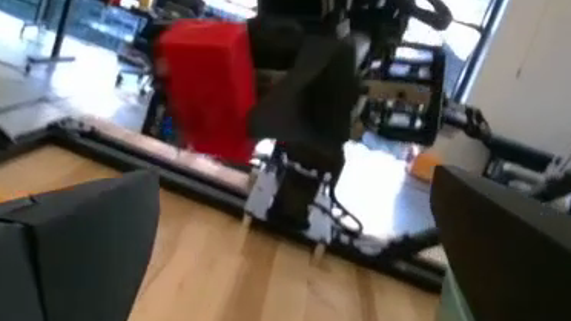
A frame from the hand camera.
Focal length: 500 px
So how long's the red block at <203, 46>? 58 millimeters
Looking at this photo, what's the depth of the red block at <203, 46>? 199 millimeters
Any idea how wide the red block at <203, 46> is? 39 millimeters
